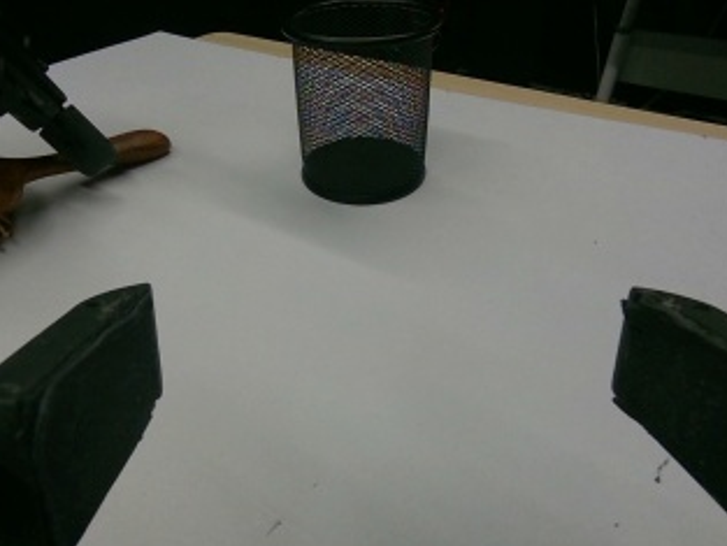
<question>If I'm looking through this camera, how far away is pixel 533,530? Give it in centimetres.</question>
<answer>About 16.5 cm.</answer>
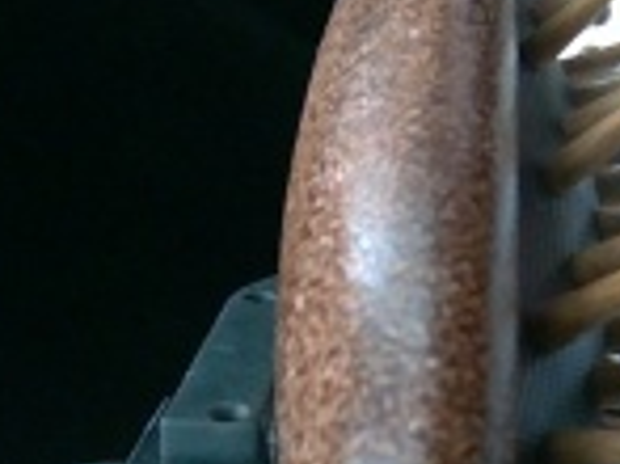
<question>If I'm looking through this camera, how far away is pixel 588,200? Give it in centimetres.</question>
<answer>About 8.5 cm.</answer>
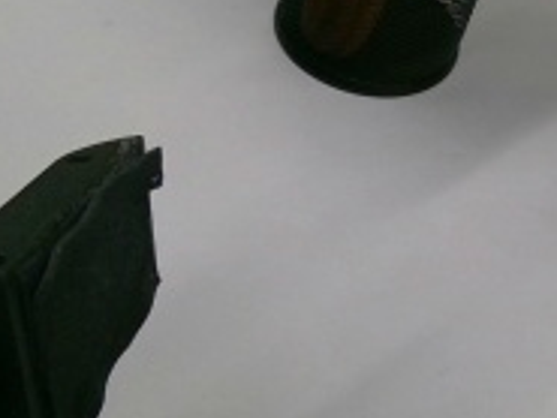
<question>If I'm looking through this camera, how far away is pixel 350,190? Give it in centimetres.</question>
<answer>About 23.5 cm.</answer>
